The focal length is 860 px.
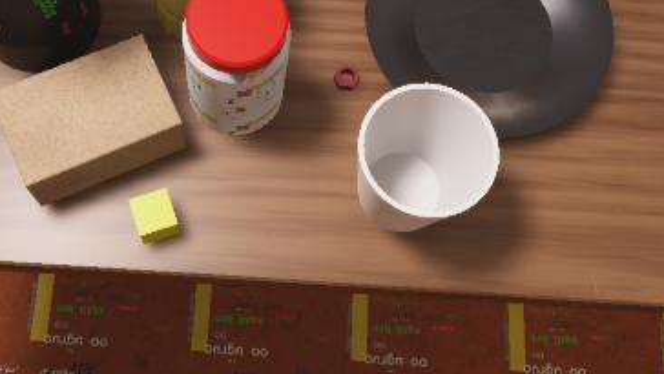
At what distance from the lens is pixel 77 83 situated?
545mm

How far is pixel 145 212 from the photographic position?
1.809ft

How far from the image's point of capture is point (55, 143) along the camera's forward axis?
532 millimetres

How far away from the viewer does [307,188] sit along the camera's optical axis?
0.595 meters

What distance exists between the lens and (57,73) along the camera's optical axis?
1.789 feet

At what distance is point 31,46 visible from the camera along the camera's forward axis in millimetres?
556

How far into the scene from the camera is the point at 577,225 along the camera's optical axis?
0.609 m

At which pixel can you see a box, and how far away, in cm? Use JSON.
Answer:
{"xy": [88, 121], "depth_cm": 53.9}

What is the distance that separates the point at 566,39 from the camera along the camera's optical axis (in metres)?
0.640

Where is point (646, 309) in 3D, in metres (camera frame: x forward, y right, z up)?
(0.615, 0.215, -0.084)
